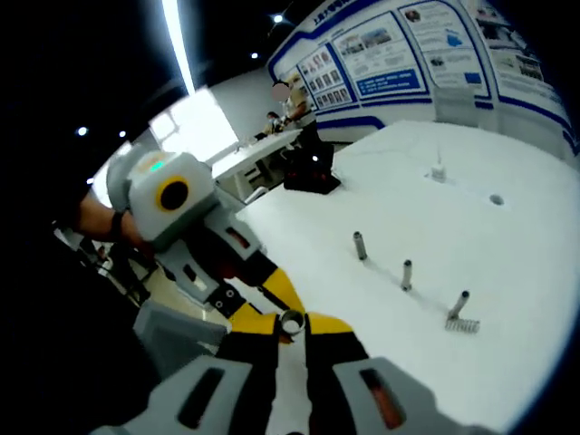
If I drew a straight line from the point at column 374, row 216 to the point at column 167, row 111, how long would it be?
A. 15.88 m
B. 8.68 m
C. 4.74 m
D. 29.07 m
C

Which is farther away in this picture, the point at column 194, row 294 or the point at column 304, row 294?
A. the point at column 194, row 294
B. the point at column 304, row 294
B

How far does the camera sit from the point at column 374, row 216?
A. 0.39 m
B. 0.22 m
C. 0.12 m
A

Please identify which of the point at column 430, row 113 and the point at column 167, row 111 is nearest the camera.
A. the point at column 430, row 113
B. the point at column 167, row 111
A

What is the distance between the camera and the point at column 214, row 123?
A. 5.34 m
B. 3.59 m
B

What's the distance to the point at column 298, row 77 from the camera position?
A. 4.34 m
B. 2.92 m
B

